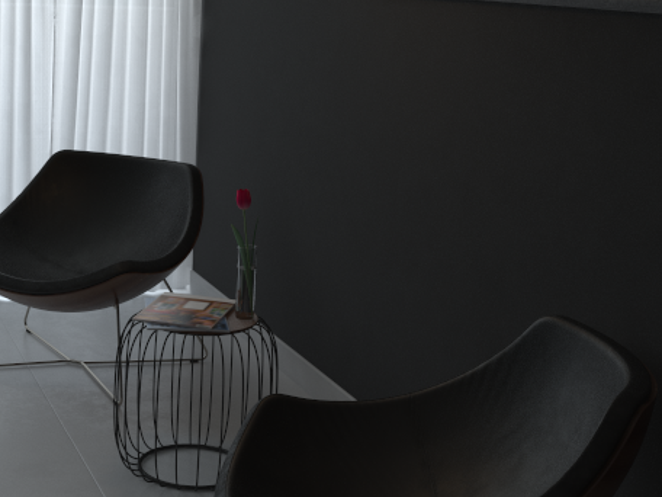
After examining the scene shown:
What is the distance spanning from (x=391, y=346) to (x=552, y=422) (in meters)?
1.09

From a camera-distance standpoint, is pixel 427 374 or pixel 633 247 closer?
pixel 633 247

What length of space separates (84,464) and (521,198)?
4.71 ft

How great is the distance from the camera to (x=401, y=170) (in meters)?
3.67

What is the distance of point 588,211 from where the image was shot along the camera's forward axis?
287cm

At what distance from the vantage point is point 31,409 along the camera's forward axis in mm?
3999

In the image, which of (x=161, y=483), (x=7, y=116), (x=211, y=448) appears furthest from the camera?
(x=7, y=116)

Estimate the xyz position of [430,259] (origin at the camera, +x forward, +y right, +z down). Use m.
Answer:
(3.54, 0.26, 0.03)

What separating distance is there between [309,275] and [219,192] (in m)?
0.95

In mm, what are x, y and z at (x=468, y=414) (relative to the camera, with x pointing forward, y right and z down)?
(2876, 289, 352)

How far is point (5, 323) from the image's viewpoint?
487 cm

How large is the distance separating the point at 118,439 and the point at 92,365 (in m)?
0.95

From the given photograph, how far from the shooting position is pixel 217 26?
16.7ft

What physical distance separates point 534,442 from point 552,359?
18 centimetres

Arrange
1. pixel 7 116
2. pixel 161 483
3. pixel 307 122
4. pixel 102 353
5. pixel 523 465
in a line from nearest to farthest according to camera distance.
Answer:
pixel 523 465
pixel 161 483
pixel 307 122
pixel 102 353
pixel 7 116

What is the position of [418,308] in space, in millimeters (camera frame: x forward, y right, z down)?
(3616, 236, 161)

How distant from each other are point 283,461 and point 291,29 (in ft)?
6.53

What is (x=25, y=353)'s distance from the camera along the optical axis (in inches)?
178

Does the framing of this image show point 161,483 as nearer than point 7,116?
Yes

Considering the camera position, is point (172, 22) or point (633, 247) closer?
point (633, 247)

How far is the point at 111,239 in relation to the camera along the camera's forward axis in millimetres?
4592

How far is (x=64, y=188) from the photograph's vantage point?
466 centimetres

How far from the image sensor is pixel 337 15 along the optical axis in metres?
4.02
